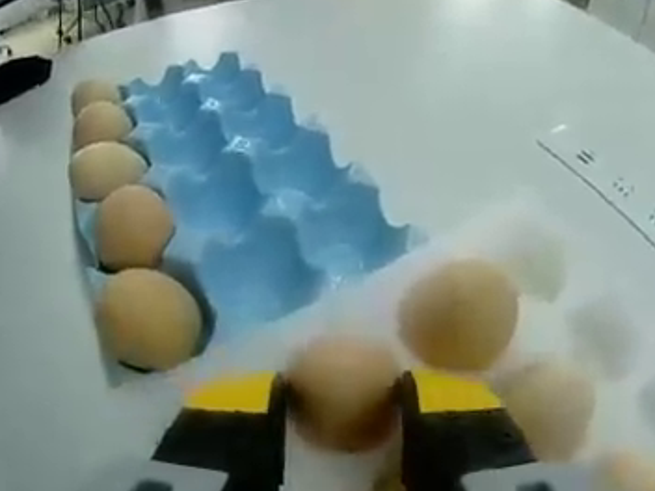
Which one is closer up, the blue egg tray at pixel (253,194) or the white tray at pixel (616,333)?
white tray

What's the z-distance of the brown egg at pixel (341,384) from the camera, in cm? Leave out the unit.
10.8

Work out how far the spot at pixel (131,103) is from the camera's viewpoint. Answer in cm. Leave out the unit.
22.8

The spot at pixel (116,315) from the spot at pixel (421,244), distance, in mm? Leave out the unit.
127

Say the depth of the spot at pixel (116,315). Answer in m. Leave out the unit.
0.125

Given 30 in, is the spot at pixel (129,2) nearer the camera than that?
No.

